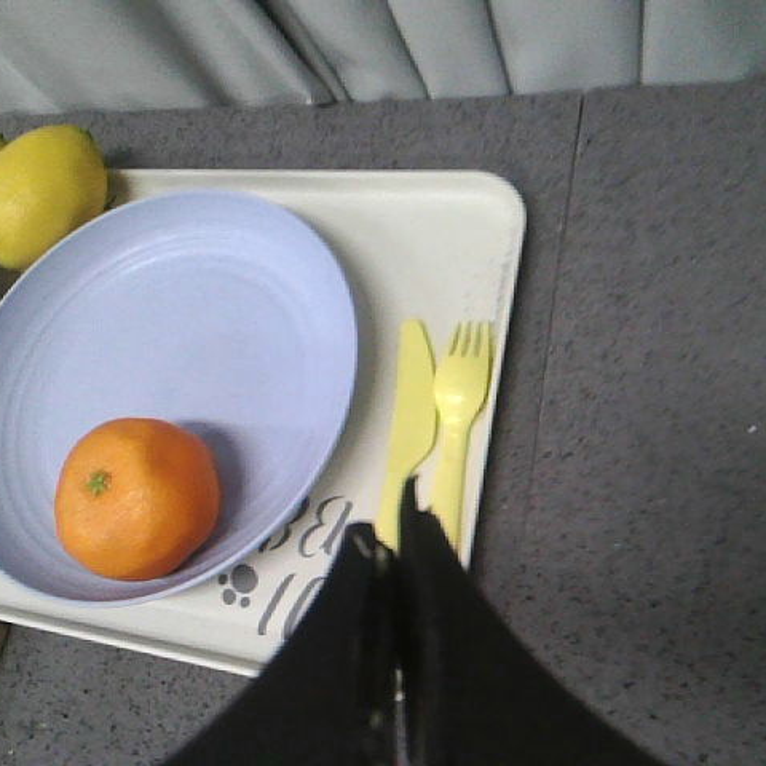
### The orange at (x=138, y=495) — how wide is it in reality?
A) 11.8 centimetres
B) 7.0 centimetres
B) 7.0 centimetres

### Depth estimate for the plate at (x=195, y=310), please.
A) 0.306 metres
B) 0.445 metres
B) 0.445 metres

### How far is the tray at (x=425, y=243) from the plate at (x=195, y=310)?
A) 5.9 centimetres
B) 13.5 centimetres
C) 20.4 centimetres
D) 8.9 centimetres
B) 13.5 centimetres

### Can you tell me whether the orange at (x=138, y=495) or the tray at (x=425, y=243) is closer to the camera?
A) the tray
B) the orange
B) the orange

